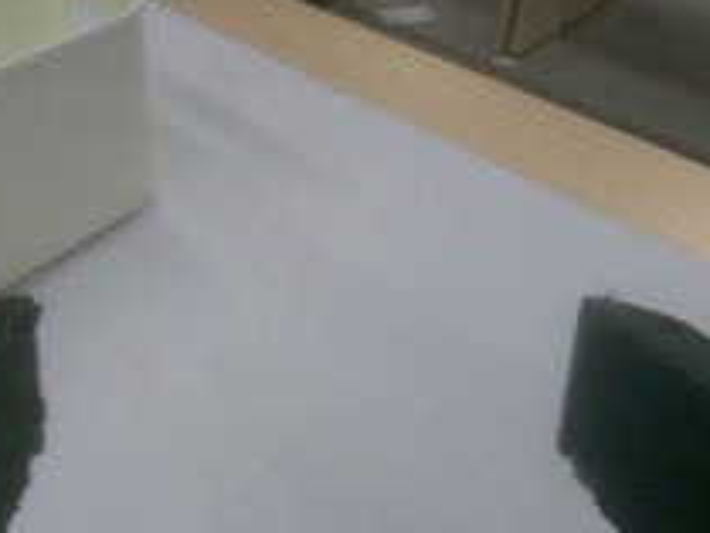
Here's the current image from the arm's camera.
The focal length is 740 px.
[request] How far is the spot at (450, 225) to the spot at (174, 222), in cm?
[reply] 12.0 centimeters
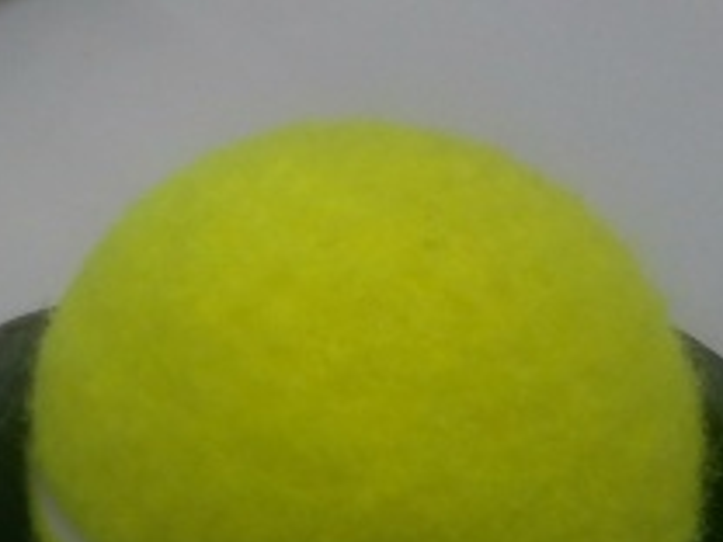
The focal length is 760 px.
[request] How far is the spot at (394, 29) to the spot at (582, 88), in cm?
[reply] 5.2 centimeters
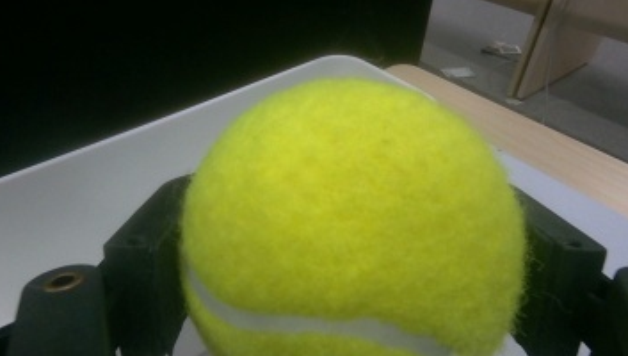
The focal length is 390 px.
[request] How far is the spot at (504, 29) to the spot at (141, 267), in cm?
[reply] 249.7 centimeters
